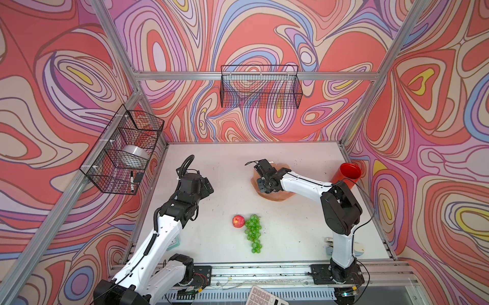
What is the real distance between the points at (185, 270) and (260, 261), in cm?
31.8
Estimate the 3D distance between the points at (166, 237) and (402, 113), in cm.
101.6
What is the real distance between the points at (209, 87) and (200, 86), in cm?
4.8
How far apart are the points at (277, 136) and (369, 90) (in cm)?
55.6
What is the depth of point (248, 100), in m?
1.058
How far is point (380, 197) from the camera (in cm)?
94.5
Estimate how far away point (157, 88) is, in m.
0.979
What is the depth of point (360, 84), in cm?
98.6
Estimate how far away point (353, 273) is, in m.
0.750
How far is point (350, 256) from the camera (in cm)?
61.7
